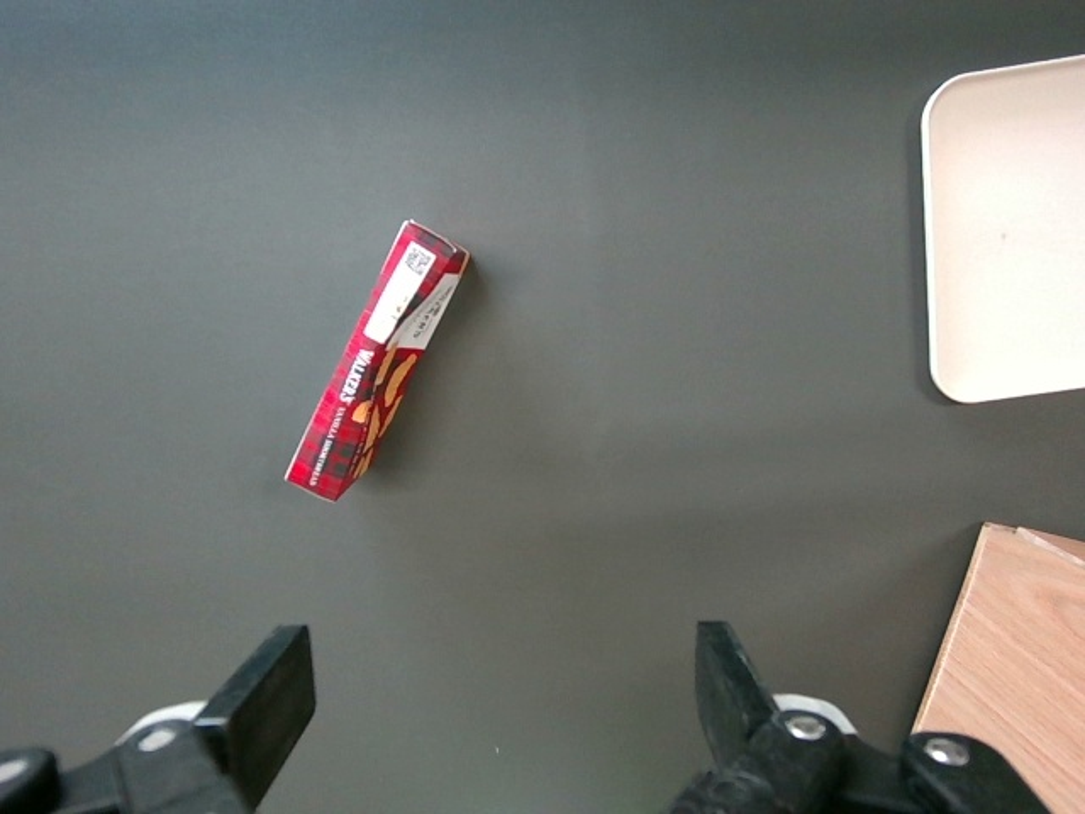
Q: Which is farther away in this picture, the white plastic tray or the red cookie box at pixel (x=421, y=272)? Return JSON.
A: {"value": "white plastic tray"}
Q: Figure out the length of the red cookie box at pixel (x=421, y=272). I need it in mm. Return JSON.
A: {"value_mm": 210}
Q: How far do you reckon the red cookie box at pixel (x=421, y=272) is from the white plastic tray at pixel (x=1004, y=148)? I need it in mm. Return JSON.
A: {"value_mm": 480}
